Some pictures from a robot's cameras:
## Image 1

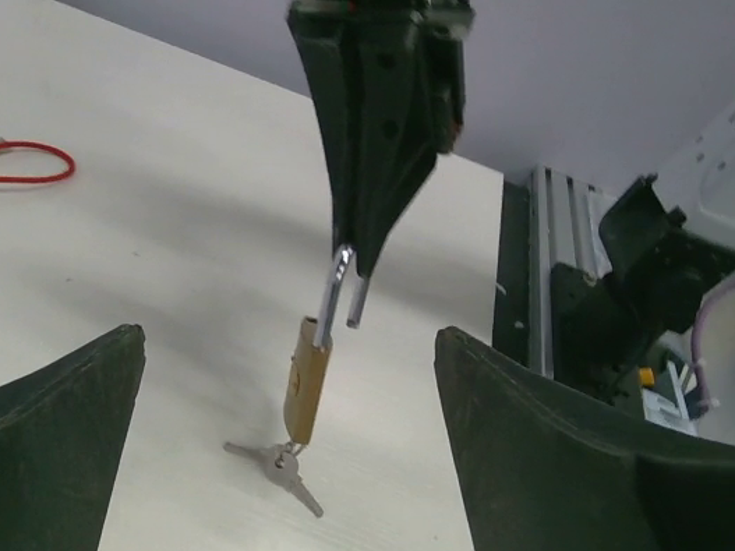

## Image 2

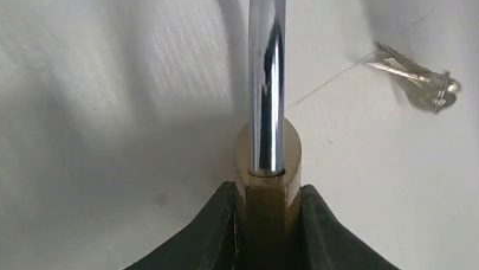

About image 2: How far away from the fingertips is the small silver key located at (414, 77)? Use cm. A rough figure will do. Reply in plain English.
Around 10 cm to the small silver key located at (414, 77).

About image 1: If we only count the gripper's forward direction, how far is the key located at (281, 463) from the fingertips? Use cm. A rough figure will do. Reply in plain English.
About 4 cm.

